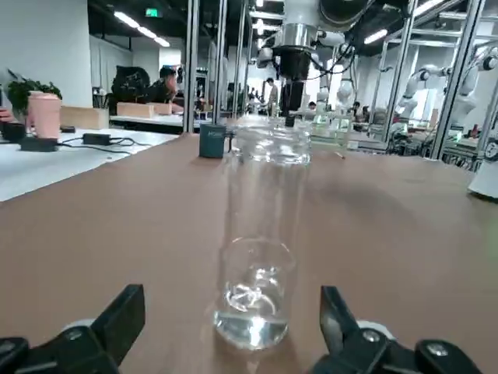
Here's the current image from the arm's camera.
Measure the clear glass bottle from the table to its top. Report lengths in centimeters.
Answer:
I'd say 15.9 centimetres.
